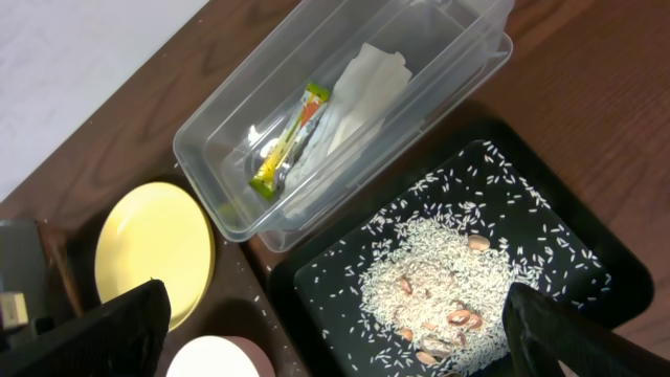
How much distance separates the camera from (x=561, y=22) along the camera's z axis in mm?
316

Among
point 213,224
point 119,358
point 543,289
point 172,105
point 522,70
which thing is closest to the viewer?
point 119,358

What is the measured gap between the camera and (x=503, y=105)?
32.2 centimetres

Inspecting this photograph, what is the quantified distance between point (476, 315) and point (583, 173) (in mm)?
154

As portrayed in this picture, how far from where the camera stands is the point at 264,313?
372 millimetres

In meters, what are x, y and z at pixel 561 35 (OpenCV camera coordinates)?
(0.215, -0.142, 0.314)

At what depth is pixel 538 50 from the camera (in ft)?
1.05

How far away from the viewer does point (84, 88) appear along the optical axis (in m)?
0.49

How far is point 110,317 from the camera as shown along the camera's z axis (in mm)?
72

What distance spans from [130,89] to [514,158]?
52.4 cm

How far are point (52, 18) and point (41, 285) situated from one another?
1.189 ft

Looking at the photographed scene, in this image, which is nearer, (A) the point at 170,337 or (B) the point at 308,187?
(B) the point at 308,187

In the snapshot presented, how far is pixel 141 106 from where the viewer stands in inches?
19.38

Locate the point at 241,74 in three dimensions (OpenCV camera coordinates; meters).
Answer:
(-0.085, -0.105, 0.317)

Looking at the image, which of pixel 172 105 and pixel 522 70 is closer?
pixel 522 70

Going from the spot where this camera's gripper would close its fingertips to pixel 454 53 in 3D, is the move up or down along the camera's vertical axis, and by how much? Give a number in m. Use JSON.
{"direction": "up", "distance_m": 0.136}

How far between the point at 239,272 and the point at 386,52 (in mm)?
297

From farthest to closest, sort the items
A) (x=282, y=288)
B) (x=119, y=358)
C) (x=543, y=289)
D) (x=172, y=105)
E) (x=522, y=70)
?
1. (x=172, y=105)
2. (x=282, y=288)
3. (x=522, y=70)
4. (x=543, y=289)
5. (x=119, y=358)

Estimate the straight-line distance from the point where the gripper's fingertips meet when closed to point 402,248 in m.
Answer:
0.25

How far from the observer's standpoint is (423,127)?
13.45 inches

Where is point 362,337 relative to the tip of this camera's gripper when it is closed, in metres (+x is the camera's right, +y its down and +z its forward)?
(0.030, 0.113, 0.238)

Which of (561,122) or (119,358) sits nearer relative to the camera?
(119,358)

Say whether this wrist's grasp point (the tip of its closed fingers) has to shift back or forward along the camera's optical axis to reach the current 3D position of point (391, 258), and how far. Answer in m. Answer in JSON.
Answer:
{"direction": "forward", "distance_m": 0.240}

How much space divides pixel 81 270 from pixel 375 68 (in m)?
0.48

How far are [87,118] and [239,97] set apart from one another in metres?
0.35

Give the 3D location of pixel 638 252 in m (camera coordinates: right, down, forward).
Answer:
(0.245, 0.053, 0.269)

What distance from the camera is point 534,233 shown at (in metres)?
0.30
